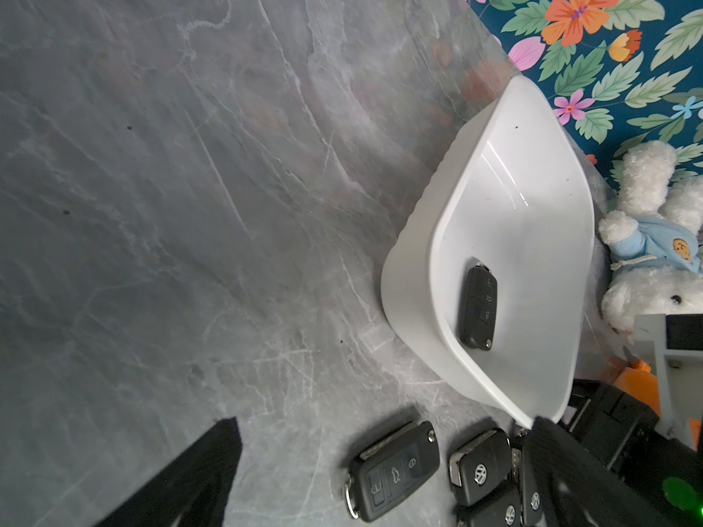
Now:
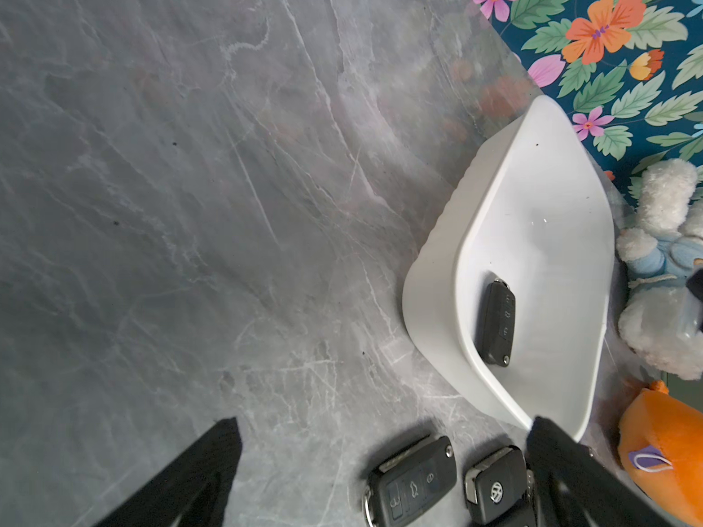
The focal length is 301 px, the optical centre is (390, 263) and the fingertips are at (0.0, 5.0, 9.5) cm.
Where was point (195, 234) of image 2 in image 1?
[156, 223]
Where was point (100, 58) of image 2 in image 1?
[41, 35]
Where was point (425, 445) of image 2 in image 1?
[407, 431]
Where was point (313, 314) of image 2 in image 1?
[287, 304]
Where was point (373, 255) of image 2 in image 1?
[349, 242]
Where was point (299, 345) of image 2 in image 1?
[273, 335]
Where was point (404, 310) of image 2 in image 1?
[383, 297]
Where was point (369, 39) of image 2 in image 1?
[340, 18]
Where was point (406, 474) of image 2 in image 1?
[388, 460]
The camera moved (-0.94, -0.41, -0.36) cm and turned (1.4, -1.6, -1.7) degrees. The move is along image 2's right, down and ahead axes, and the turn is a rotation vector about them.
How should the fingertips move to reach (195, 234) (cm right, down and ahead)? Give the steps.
In image 1: (156, 223)
Lens distortion: small
Corrected for the turn = (156, 223) rotated by (-1.4, 1.6, 1.7) degrees = (171, 225)
Disparity in x = 171 - 195 = -24 px
Pixels from centre = 171 - 390 = -219 px
Depth = (focal length · move right - pixels from centre · move ahead) / disparity = (301 · (-0.94) - (-219) · (-0.36)) / (-24) = (-282.94 - 78.84) / (-24) = -361.78 / (-24) = 15.1 cm
Right of the camera = (x - centre x) · depth / focal length = (195 - 390) · 15.1 / 301 = -9.8 cm
Down from the camera = (y - centre y) · depth / focal length = (234 - 263) · 15.1 / 301 = -1.5 cm
From the fingertips = (right, down, depth) - fingertips = (-9.8, -1.5, 15.1) - (0.0, 5.0, 9.5) = (-9.8, -6.5, 5.6) cm
Is that point where the fingertips would close? no
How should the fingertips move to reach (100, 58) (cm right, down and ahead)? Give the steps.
In image 1: (41, 35)
Lens distortion: small
Corrected for the turn = (41, 35) rotated by (-1.4, 1.6, 1.7) degrees = (72, 43)
Disparity in x = 72 - 100 = -28 px
Pixels from centre = 72 - 390 = -318 px
Depth = (focal length · move right - pixels from centre · move ahead) / disparity = (301 · (-0.94) - (-318) · (-0.36)) / (-28) = (-282.94 - 114.48) / (-28) = -397.42 / (-28) = 14.2 cm
Right of the camera ≈ -13.7 cm
Down from the camera ≈ -9.1 cm
From the fingertips = (right, down, depth) - fingertips = (-13.7, -9.1, 14.2) - (0.0, 5.0, 9.5) = (-13.7, -14.1, 4.7) cm
Is that point where the fingertips would close? no
